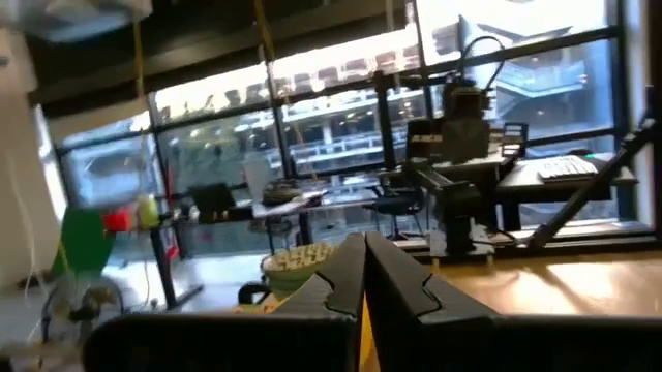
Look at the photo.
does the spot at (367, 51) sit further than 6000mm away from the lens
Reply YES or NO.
NO
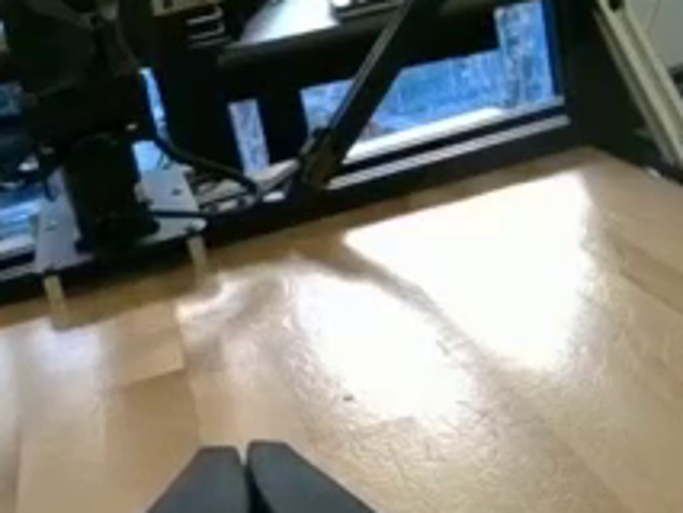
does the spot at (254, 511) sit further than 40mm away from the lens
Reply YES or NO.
YES
